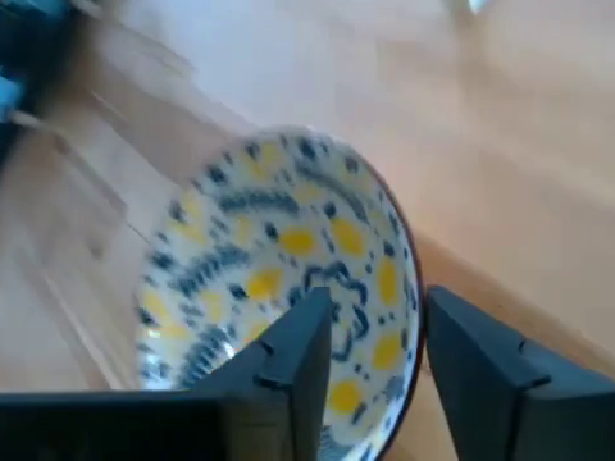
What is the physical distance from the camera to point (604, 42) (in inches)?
5.59

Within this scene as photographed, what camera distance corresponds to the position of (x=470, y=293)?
15.3 centimetres

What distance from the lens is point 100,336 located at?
26.9 cm

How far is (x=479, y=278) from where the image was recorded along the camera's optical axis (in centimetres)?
15.2

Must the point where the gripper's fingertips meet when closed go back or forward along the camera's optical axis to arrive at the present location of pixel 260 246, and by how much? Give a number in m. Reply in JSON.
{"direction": "forward", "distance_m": 0.046}

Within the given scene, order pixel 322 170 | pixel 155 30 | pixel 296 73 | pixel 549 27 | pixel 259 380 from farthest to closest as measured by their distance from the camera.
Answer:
1. pixel 155 30
2. pixel 296 73
3. pixel 549 27
4. pixel 322 170
5. pixel 259 380

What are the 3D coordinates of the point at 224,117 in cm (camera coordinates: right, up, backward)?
(-4.7, 6.5, -24.4)

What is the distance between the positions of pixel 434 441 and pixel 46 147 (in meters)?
0.36

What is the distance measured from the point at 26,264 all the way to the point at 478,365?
360 mm

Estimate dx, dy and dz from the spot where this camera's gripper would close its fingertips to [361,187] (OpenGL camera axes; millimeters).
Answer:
(-4, 31, -13)

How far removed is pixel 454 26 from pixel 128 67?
23.5 cm

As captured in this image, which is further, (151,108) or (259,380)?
(151,108)

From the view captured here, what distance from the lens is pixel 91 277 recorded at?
11.27 inches

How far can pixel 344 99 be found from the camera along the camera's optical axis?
0.658 ft

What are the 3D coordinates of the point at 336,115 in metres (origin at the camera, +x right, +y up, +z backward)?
(0.014, 0.056, -0.202)

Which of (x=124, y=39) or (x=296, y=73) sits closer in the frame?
(x=296, y=73)

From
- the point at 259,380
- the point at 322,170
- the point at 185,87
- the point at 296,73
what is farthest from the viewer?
the point at 185,87

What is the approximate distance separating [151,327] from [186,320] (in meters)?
0.01

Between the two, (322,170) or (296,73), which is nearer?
(322,170)

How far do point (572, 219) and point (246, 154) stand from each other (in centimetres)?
11.5

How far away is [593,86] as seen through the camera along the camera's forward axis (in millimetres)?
141

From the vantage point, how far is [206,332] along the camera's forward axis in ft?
0.51

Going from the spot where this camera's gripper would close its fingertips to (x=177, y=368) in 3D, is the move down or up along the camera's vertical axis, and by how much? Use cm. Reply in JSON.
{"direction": "down", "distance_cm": 3.1}

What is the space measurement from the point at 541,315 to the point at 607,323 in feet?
0.07

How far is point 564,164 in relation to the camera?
14.2 centimetres

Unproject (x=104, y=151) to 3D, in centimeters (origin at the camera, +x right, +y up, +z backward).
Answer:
(-14.2, 5.6, -30.5)

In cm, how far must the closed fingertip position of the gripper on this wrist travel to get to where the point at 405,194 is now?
7.8
